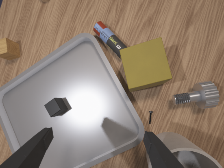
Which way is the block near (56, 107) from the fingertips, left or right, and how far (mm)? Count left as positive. 79
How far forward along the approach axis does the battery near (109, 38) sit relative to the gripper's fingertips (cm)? 12.0
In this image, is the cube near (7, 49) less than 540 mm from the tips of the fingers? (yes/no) yes
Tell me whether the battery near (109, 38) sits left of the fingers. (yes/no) no
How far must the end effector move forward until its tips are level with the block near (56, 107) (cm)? 8.0
